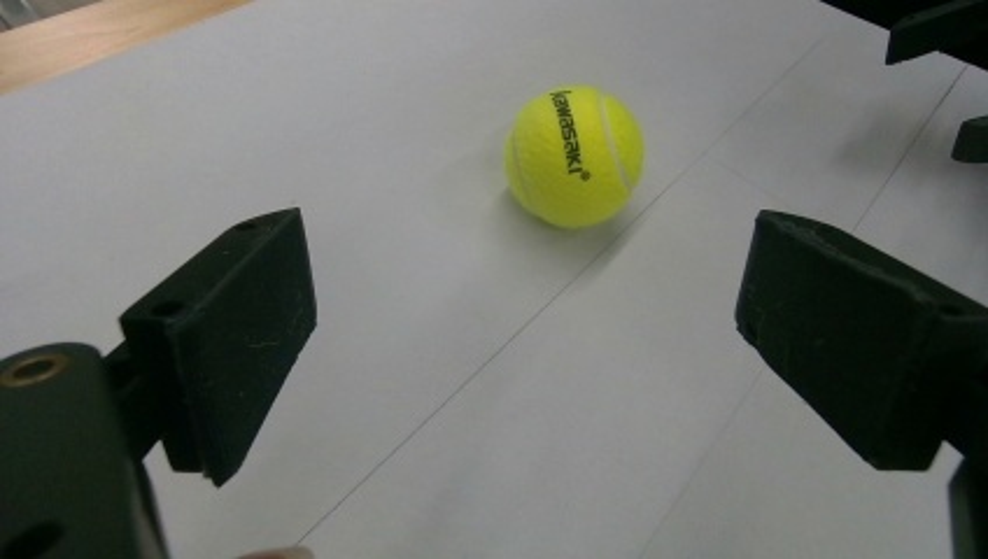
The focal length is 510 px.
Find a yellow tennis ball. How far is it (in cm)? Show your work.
Pixel: (574, 147)
Edge pixels: (574, 87), (574, 227)
Apparent size = 227 − 87 = 140 px
Real size ≈ 6.2 cm
Depth = focal length × real size ÷ apparent size = 510 × 6.2 ÷ 140 = 22.6 cm
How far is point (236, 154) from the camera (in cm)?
27.0
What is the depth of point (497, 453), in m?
0.198
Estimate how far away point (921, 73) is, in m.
0.385
